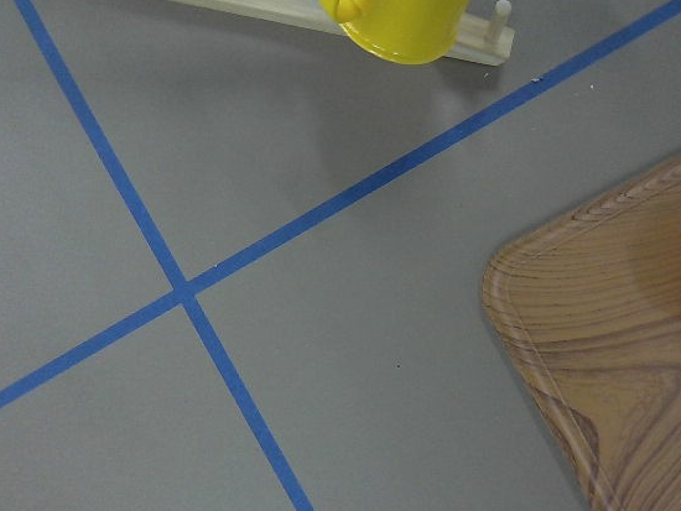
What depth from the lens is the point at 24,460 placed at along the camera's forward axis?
0.382 m

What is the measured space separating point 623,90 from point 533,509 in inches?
10.68

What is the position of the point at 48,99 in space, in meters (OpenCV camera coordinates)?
(-0.194, -0.104, 0.391)

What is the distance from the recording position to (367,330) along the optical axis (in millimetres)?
367

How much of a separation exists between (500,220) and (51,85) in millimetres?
310

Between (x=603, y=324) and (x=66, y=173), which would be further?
(x=66, y=173)

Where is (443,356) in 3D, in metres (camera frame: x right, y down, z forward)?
(0.066, 0.065, 0.362)

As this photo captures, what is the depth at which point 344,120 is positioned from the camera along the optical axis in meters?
0.374

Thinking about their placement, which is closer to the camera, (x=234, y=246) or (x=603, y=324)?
(x=603, y=324)

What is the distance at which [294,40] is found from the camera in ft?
1.244

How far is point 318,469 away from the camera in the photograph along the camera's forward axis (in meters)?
0.366

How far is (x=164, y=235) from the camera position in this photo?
381 millimetres

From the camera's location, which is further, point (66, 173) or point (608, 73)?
point (66, 173)

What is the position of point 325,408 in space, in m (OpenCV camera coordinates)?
(-0.010, 0.098, 0.367)

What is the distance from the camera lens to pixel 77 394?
0.381 m

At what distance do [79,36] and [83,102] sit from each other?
44mm

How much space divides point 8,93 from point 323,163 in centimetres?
21.8

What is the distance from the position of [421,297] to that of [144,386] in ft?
0.619

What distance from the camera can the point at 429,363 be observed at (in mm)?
363

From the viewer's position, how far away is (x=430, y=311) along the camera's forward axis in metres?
0.364

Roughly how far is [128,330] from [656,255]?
336 mm
